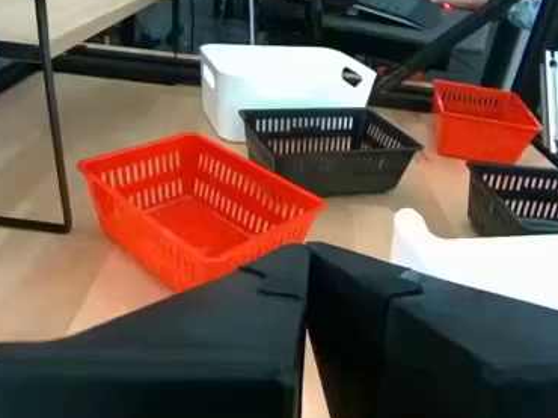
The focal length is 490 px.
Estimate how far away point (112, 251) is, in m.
0.370
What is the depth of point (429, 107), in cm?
75.3
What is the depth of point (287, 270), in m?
0.077
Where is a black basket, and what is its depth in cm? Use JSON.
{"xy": [530, 199], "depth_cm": 46.1}
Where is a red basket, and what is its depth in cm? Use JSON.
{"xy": [198, 210], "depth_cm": 43.7}
